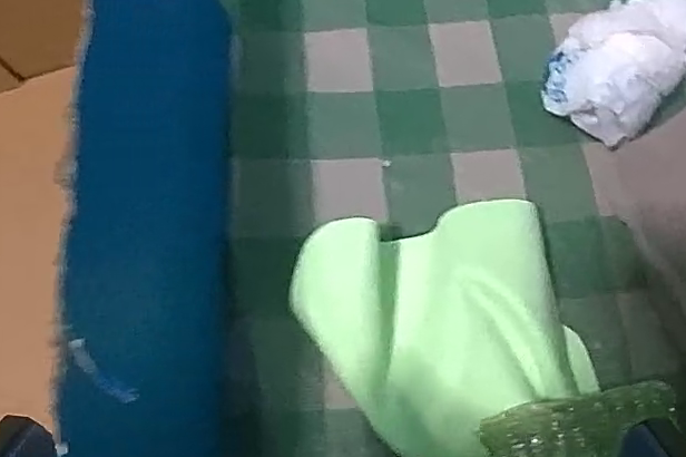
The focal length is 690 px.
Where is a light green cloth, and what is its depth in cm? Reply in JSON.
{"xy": [437, 297], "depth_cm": 24.6}
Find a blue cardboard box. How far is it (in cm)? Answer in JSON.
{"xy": [138, 273], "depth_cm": 19.2}
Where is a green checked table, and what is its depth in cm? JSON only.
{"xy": [450, 7], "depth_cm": 31.6}
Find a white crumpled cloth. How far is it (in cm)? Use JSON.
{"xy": [626, 64], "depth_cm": 25.0}
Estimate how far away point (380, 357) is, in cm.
24.2
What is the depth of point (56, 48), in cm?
32.2
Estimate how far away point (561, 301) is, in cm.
26.0
